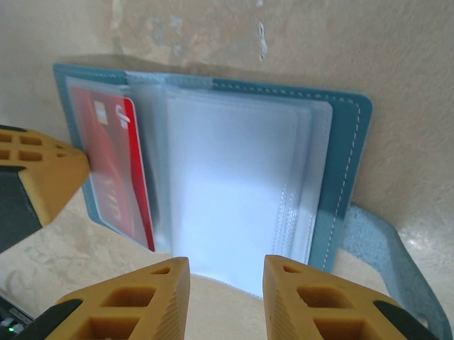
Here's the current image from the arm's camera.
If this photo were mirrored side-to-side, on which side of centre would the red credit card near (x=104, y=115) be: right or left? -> right
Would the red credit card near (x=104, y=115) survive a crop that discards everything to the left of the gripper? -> no
